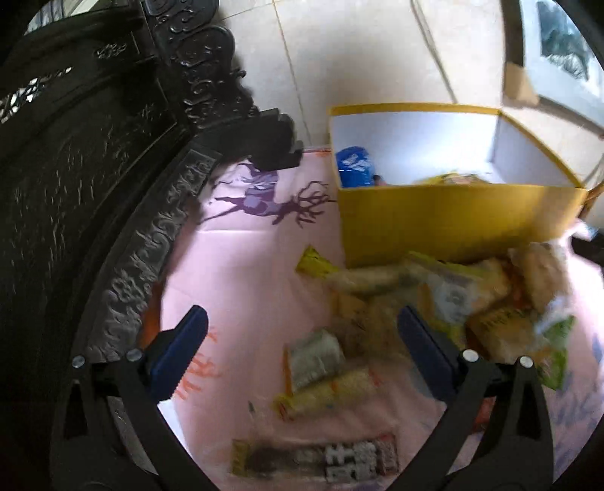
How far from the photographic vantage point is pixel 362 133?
1.104 feet

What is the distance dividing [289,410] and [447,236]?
0.214 m

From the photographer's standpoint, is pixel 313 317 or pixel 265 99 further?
pixel 265 99

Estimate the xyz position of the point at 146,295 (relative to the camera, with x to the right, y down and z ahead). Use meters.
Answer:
(-0.182, 0.064, 0.222)

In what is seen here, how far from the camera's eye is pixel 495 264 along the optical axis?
0.606 ft

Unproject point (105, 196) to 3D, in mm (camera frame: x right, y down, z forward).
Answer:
(-243, -55, 207)

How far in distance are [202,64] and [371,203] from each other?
358 millimetres

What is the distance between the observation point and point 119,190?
0.229m

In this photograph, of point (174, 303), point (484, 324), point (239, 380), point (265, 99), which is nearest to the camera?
point (484, 324)

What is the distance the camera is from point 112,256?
21.1cm

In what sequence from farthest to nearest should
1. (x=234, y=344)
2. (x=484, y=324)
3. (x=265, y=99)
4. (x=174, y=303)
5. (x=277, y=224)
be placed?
(x=265, y=99) → (x=277, y=224) → (x=174, y=303) → (x=234, y=344) → (x=484, y=324)

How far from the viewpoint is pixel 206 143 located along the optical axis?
0.394 m

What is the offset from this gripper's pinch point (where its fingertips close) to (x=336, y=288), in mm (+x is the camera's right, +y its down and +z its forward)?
(33, 11, 84)

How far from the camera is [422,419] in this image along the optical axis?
144 millimetres

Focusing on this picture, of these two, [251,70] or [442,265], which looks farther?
[251,70]

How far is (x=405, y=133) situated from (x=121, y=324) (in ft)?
1.567

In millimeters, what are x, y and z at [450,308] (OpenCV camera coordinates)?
(126, 57, 161)

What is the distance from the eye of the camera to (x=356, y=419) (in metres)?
0.161

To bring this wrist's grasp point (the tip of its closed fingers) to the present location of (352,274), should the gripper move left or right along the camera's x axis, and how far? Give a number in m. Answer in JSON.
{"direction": "right", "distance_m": 0.048}

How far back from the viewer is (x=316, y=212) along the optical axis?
1.115 feet

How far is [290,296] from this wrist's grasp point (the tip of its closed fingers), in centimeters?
13.4

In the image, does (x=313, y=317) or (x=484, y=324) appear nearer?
(x=484, y=324)

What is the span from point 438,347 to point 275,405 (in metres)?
0.166

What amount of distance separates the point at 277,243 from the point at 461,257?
23.4 centimetres

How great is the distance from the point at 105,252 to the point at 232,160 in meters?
0.306

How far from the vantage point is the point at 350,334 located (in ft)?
0.610

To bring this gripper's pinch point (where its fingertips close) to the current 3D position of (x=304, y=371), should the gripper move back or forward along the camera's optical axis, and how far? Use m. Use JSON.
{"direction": "forward", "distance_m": 0.051}
